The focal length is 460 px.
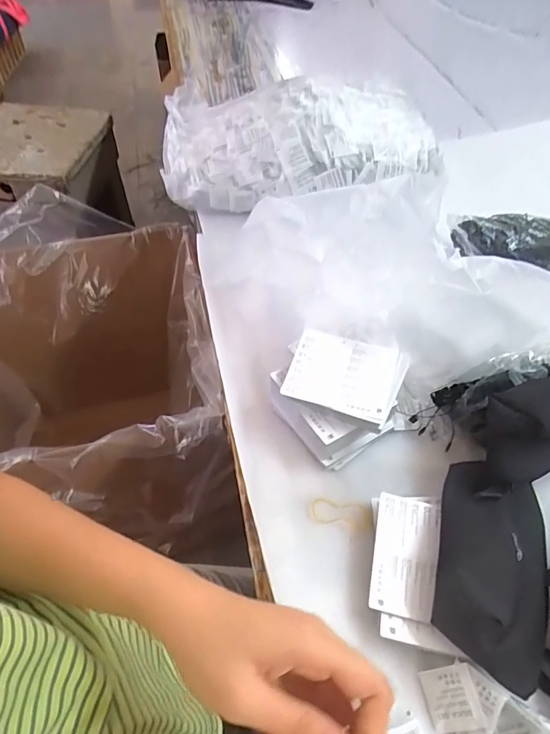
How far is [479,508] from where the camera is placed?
0.387m

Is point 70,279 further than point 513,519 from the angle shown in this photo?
Yes

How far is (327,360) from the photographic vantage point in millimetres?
469

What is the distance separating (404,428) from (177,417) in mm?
355

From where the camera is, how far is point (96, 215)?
0.978m

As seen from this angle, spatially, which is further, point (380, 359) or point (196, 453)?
point (196, 453)

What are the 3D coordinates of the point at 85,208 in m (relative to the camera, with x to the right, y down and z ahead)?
(-0.395, -0.327, 0.969)

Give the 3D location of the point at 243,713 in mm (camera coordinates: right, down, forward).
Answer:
(-15, 164, 206)

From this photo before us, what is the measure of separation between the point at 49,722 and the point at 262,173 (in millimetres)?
664

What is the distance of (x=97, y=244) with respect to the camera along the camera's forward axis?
0.955m

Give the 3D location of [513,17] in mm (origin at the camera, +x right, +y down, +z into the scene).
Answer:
(655, -954, 1332)

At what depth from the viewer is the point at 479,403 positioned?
0.449 metres

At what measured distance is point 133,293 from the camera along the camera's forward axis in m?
1.080

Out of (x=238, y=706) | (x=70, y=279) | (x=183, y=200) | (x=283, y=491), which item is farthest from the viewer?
(x=70, y=279)

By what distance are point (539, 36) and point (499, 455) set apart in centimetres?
140.0

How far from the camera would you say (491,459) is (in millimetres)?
404

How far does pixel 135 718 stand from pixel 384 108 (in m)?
0.803

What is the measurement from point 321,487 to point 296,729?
24.8 centimetres

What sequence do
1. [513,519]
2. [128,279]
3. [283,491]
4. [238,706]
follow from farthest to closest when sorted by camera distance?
[128,279] > [283,491] > [513,519] > [238,706]

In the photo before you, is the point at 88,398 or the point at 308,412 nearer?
the point at 308,412

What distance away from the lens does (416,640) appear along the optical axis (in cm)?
34.0

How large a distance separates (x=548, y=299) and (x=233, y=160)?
0.475 metres

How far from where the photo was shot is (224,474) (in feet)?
2.556
